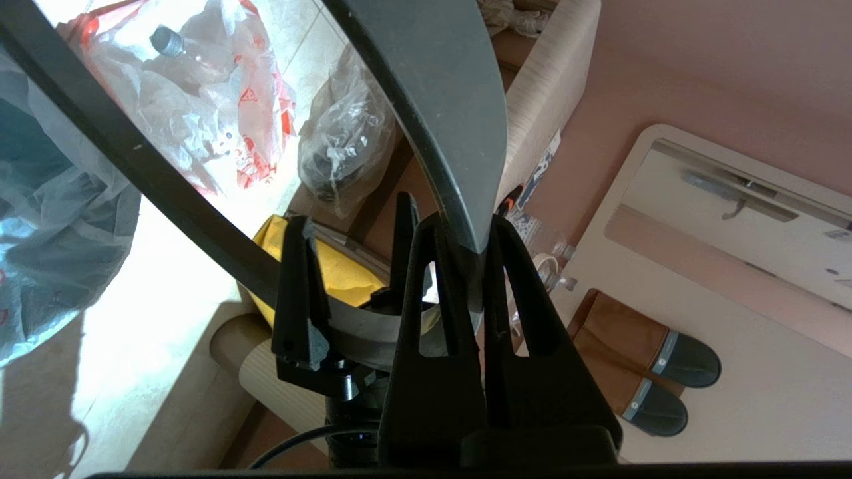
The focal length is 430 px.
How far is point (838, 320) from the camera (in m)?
0.914
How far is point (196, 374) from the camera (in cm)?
93.8
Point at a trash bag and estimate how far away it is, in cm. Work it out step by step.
Position in the image: (347, 134)
Edge pixels: (311, 109), (389, 159)
Span in the image = √((389 - 311)² + (159 - 109)²) = 93 px
Physical span ≈ 19.3 cm
Distance = focal length · physical span / span in the image = 430 · 19.3 / 93 = 89.2 cm
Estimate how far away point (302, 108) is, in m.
0.819
